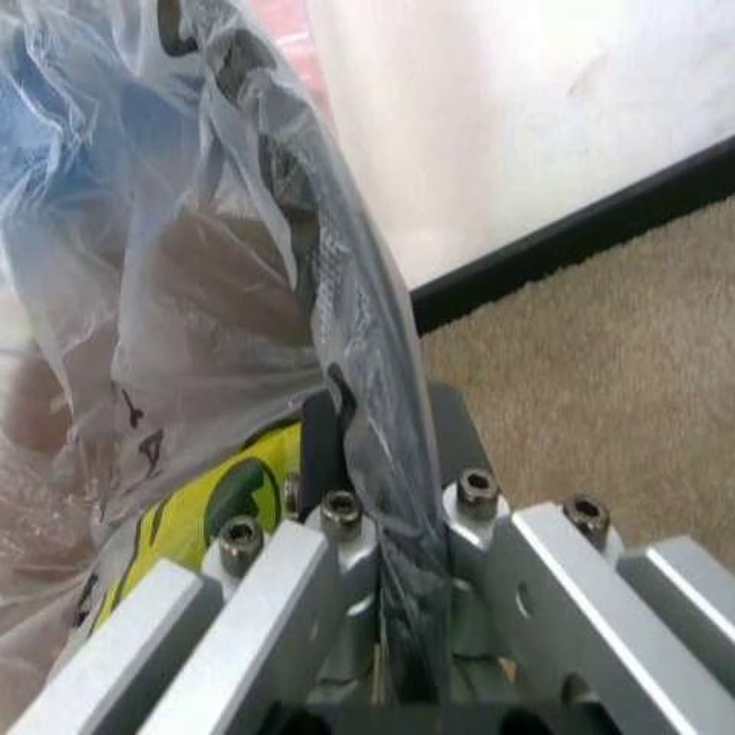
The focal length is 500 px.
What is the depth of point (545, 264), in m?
0.494
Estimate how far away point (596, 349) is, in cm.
46.5
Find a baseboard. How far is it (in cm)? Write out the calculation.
Location: (711, 175)
Endpoints: (596, 202), (616, 244)
Size in pixels = √((616 − 596)² + (244 − 202)²) = 47 px
True size ≈ 4.5 cm
Depth = focal length × true size ÷ size in pixels = 500 × 4.5 ÷ 47 = 47.9 cm
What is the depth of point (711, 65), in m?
0.397
